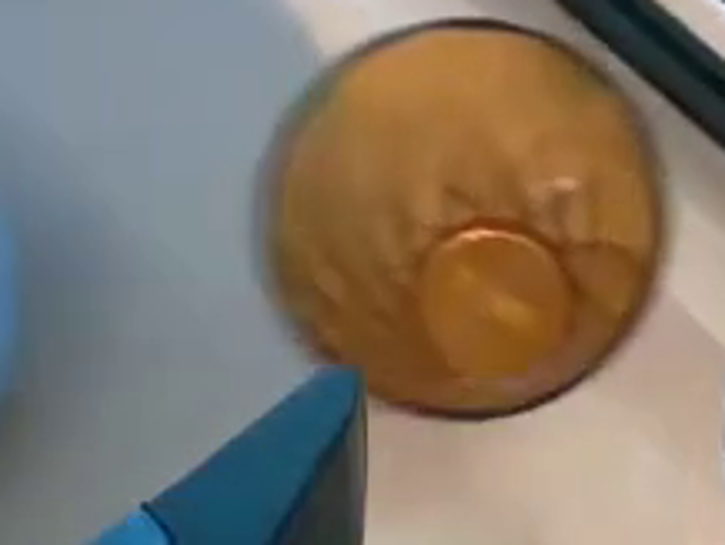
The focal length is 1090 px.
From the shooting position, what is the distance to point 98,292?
1.345 feet

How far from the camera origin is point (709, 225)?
1.241 feet

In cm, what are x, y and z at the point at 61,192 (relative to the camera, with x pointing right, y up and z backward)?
(-11.1, 3.0, -41.9)

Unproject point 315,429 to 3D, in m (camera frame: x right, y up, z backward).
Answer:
(-0.004, -0.013, -0.089)

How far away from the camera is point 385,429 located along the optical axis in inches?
15.16

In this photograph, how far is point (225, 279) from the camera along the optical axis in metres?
0.403

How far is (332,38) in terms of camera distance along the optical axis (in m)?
0.413

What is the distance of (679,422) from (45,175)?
250mm

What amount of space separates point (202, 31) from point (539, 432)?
19.7cm

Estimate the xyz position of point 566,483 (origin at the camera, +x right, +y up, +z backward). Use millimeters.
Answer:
(71, -72, -372)

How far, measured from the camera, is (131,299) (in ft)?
1.336

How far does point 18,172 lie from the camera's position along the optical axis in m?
0.424

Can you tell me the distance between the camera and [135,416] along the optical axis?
0.400 meters

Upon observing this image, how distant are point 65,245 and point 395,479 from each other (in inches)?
5.92

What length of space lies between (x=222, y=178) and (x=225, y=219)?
1.5 cm

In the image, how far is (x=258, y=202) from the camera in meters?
0.406

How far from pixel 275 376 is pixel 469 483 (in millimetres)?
78
